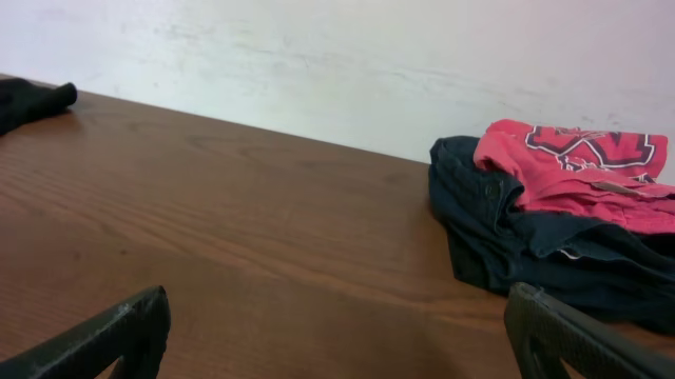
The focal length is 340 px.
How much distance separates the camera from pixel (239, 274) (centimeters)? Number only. 32
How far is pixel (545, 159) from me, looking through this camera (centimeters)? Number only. 35
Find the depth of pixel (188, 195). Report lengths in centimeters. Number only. 42
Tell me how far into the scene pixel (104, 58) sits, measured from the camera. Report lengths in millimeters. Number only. 642
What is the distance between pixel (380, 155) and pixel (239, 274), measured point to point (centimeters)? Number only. 36
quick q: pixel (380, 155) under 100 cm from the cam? Yes.
